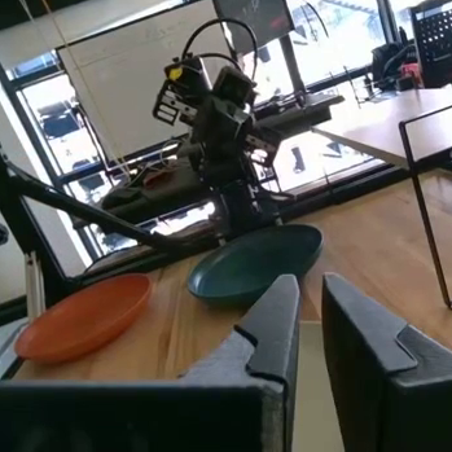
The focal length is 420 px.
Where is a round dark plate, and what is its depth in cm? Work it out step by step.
Pixel: (233, 275)
Opposite edges: (197, 297), (317, 230)
Apparent size = sqrt((317 - 197)**2 + (297 - 230)**2) = 137 px
True size ~ 19.2 cm
Distance from the camera = focal length * true size / apparent size = 420 * 19.2 / 137 = 58.9 cm
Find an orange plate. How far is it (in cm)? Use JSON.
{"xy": [90, 317], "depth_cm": 64.1}
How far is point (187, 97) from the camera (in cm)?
59.2
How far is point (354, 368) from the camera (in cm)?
7.6
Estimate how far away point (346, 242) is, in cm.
59.6
